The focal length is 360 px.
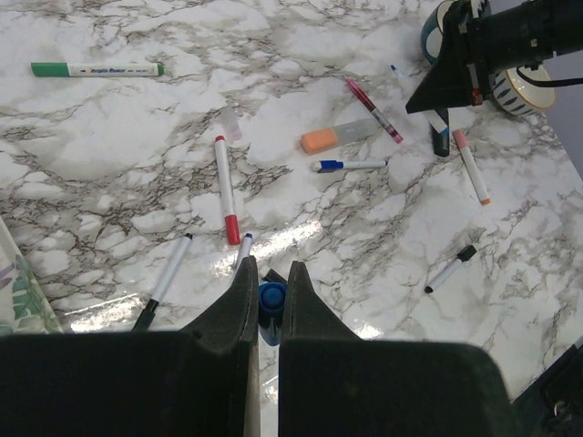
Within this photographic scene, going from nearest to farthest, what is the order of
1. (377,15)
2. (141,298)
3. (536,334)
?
(141,298) → (536,334) → (377,15)

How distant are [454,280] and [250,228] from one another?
0.28m

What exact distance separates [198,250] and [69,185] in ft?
0.44

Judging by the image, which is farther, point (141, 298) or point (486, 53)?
point (486, 53)

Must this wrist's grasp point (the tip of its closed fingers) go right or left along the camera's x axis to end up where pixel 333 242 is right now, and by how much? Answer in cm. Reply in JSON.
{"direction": "right", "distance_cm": 5.3}

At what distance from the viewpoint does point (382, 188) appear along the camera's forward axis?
18.52 inches

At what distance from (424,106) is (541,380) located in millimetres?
398

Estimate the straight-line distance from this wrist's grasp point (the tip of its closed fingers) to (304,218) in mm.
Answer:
268

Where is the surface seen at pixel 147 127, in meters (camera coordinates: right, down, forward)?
(-0.156, -0.102, 0.376)

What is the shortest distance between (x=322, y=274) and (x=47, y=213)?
276 mm

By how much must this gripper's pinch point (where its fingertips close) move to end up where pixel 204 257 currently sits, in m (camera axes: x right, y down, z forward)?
(-0.084, 0.016, 0.211)

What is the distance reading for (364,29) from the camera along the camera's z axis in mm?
548

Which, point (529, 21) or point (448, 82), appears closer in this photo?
point (529, 21)

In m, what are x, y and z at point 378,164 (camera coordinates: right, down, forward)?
(0.112, -0.077, 0.471)

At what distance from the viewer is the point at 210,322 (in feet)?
0.27

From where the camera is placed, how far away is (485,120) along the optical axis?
594 mm

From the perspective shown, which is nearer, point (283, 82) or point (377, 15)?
point (283, 82)

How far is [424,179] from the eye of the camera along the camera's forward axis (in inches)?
19.78

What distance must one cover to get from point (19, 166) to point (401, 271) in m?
0.42

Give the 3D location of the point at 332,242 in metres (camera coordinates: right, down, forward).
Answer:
(0.046, 0.023, 0.420)

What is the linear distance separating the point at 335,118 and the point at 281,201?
0.15 m

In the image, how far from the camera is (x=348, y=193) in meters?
0.45

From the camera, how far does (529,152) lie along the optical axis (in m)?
0.62

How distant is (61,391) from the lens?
0.099 feet

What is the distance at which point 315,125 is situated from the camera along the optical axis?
0.46 meters

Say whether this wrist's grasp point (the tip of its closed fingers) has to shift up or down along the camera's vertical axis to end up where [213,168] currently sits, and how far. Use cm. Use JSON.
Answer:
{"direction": "up", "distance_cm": 7.8}

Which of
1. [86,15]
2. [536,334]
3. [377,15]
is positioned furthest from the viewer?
[377,15]
